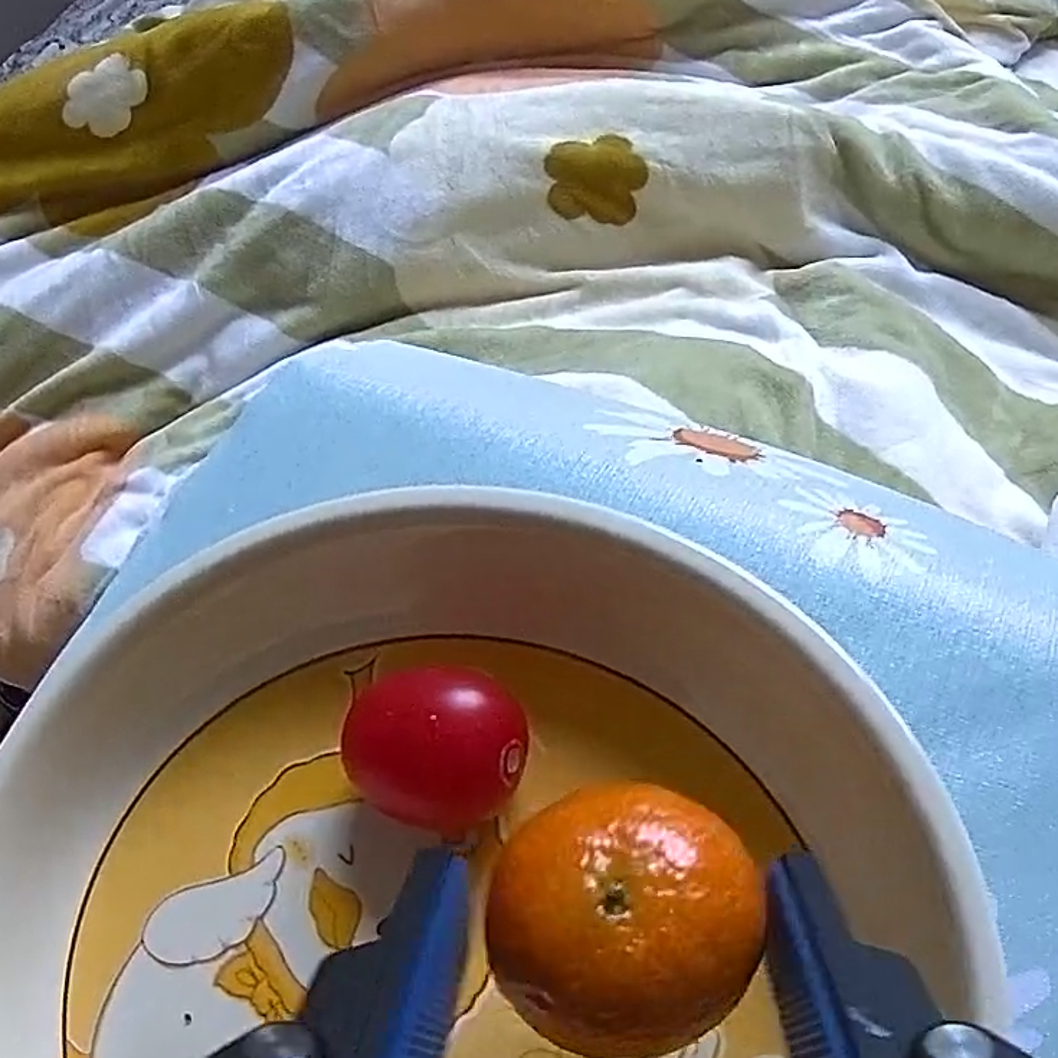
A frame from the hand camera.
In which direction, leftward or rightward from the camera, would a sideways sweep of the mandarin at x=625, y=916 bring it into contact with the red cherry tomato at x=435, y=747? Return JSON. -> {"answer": "leftward"}
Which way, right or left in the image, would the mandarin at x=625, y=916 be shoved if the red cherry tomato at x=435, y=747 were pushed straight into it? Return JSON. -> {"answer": "right"}
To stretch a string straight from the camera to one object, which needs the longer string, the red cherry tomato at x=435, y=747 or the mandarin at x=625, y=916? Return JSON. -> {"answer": "the red cherry tomato"}
